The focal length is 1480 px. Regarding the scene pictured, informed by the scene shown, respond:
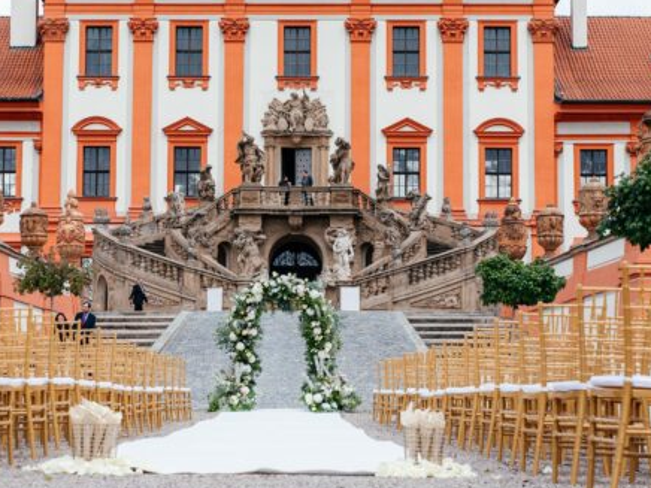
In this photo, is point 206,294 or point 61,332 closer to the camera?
point 61,332

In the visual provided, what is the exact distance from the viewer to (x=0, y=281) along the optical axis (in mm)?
29030

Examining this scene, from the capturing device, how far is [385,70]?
41.8m

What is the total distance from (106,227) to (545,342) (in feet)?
88.2

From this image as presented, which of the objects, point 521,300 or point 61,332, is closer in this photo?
point 61,332

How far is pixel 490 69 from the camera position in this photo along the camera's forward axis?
41936mm

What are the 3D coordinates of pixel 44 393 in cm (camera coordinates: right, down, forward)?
(-222, 118, 1164)

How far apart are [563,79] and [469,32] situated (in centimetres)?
359

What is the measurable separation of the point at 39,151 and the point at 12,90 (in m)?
2.08

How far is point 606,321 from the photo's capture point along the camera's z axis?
8651 mm

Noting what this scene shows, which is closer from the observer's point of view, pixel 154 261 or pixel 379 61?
pixel 154 261

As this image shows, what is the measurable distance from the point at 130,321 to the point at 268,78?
1434 cm

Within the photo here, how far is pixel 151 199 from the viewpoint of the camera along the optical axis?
40.9 meters

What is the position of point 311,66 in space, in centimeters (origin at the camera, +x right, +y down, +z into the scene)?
(-40, -504, 4184)

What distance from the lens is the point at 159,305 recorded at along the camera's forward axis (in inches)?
1244

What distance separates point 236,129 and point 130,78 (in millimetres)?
3346

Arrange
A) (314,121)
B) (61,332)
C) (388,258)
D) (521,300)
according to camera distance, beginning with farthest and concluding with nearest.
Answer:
1. (314,121)
2. (388,258)
3. (521,300)
4. (61,332)

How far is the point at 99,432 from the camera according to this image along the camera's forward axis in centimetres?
915

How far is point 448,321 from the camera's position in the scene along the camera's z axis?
29190 mm

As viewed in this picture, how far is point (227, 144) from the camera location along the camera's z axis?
41.3 meters

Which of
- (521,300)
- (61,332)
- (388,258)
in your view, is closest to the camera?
(61,332)

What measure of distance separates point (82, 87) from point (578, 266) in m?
18.1

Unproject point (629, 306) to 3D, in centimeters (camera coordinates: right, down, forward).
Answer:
(151, 31, 743)
